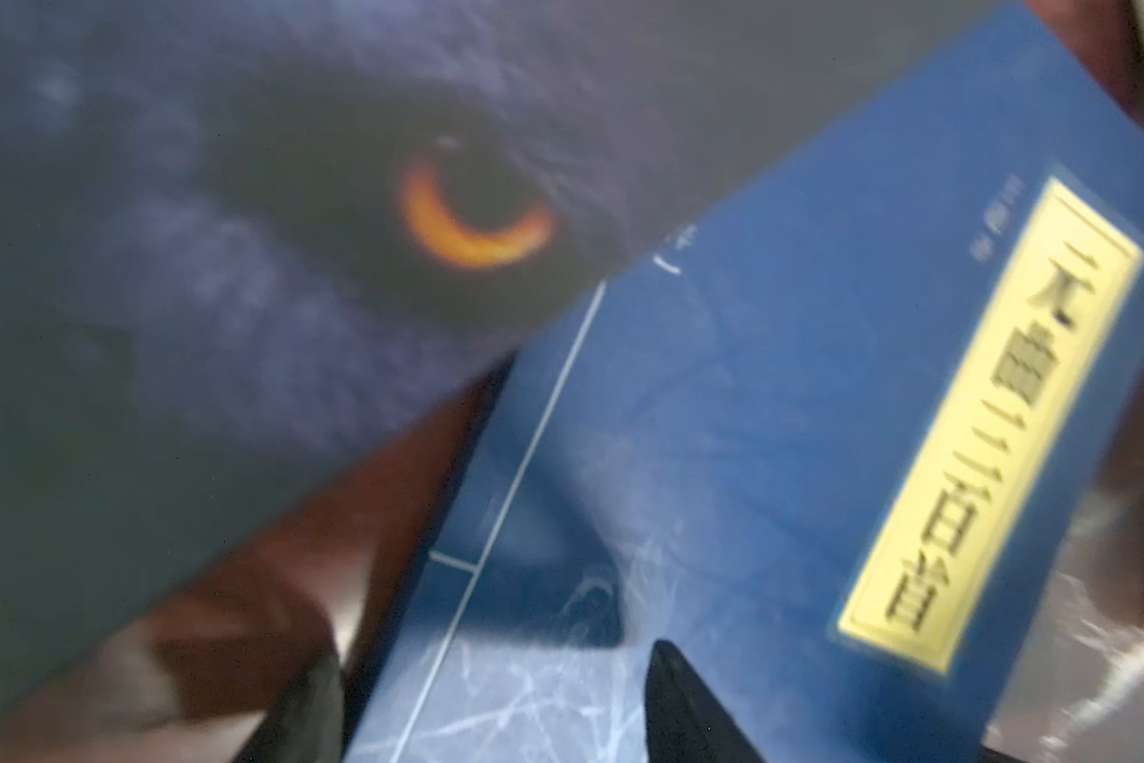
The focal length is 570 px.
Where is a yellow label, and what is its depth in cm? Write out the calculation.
Pixel: (1073, 266)
Endpoints: (889, 651), (1098, 214)
Size in the image = √((1098 - 889)² + (651 - 214)²) = 484 px
Actual size ≈ 9.1 cm
Distance = focal length × actual size / size in the image = 570 × 9.1 / 484 = 10.7 cm
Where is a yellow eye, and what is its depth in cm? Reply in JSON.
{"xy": [469, 248], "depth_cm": 6.9}
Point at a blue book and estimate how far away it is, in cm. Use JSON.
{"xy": [782, 465], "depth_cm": 10.3}
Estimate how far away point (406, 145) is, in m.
0.065
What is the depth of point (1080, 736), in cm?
18.3
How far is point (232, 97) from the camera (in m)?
0.060
